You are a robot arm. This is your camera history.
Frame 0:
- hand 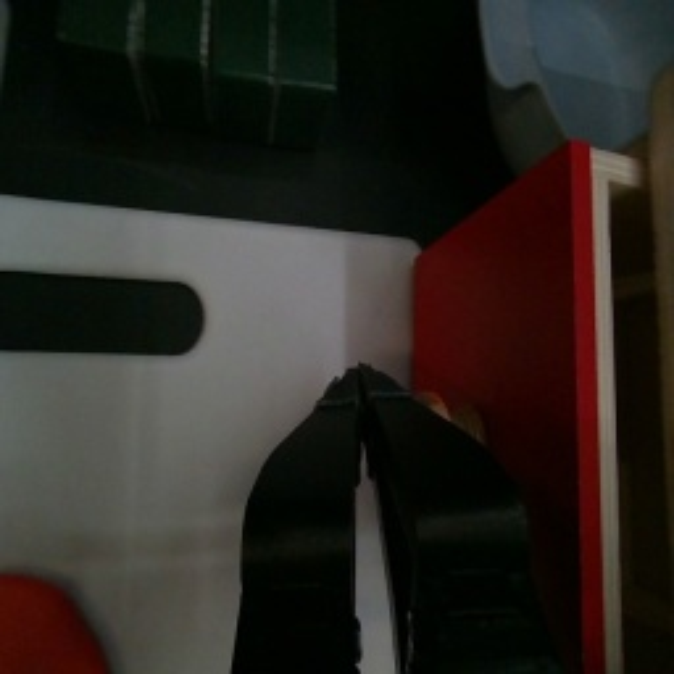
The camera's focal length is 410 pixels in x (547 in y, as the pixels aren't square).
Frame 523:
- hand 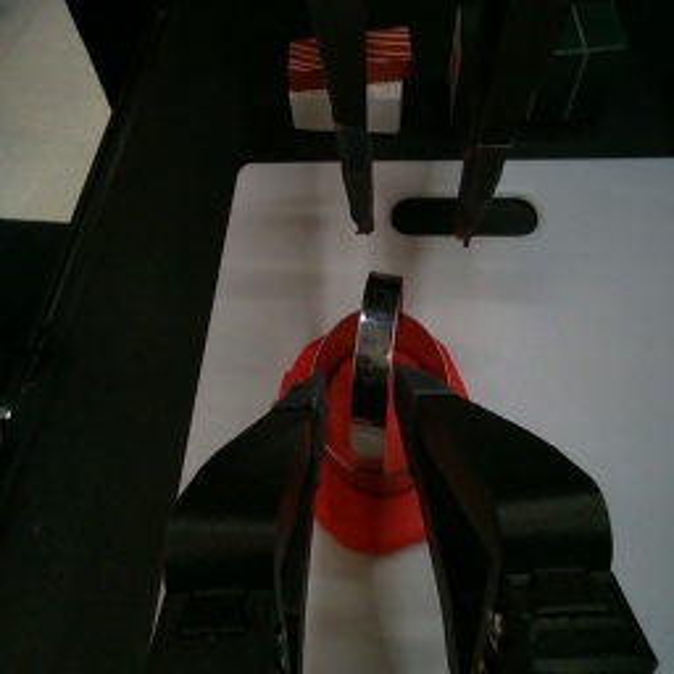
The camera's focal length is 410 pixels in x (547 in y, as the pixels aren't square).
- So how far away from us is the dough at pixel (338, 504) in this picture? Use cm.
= 18.5
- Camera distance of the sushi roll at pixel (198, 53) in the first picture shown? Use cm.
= 15.9
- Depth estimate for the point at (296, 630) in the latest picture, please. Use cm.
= 10.0
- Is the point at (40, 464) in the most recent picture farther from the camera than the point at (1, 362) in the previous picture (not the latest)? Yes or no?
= Yes
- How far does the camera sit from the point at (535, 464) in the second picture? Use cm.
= 8.0
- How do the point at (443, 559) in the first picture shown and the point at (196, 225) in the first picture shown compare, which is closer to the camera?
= point at (443, 559) in the first picture shown
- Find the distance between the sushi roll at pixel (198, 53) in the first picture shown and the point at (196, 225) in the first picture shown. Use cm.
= 5.2
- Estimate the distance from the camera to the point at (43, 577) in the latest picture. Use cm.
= 20.3
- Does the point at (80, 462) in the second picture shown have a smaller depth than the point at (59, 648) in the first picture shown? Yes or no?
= No
